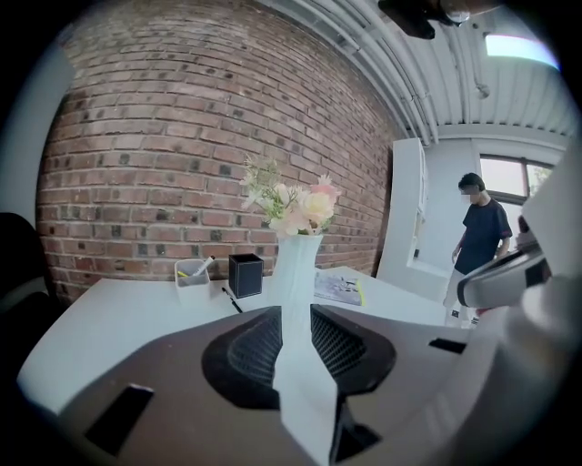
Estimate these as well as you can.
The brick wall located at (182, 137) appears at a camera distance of 32.4 cm.
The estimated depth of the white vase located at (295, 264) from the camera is 20.7 cm.
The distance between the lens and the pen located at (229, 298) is 37.2 cm.
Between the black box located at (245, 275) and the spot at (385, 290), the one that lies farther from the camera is the spot at (385, 290).
